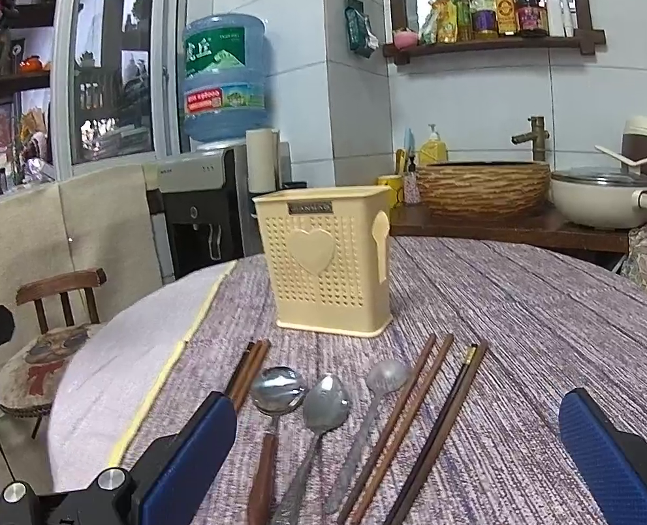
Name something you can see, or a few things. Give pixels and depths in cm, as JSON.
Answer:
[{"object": "cream perforated utensil holder", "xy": [327, 265], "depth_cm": 42.4}, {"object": "wooden-handled spoon", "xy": [271, 431], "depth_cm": 29.1}, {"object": "woven basin", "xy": [484, 186], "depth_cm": 90.2}, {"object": "slimmer steel spoon", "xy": [366, 431], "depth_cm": 27.7}, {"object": "pan", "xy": [604, 199], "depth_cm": 70.6}]

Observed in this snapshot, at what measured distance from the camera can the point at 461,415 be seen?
0.278 meters

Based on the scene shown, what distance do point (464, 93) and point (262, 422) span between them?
1294mm

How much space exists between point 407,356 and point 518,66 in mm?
1186

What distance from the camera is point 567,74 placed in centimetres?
102.6

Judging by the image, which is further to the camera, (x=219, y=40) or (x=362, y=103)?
(x=362, y=103)

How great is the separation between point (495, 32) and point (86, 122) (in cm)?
131.2

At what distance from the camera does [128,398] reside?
351 millimetres

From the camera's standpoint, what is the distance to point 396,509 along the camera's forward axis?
20.0 centimetres

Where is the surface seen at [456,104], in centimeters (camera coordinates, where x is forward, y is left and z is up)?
(127.4, -44.4, 55.9)

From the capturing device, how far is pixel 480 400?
0.951 ft

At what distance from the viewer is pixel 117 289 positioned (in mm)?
1104

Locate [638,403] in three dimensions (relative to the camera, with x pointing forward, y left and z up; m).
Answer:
(0.232, -0.245, -0.113)

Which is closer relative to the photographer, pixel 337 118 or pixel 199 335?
pixel 199 335

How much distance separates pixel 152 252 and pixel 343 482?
3.745ft

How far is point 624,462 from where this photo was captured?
0.059 m

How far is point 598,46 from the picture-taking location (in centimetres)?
93.3

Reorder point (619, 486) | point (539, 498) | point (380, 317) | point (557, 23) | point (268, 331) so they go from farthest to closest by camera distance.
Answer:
point (557, 23) > point (268, 331) > point (380, 317) > point (539, 498) > point (619, 486)
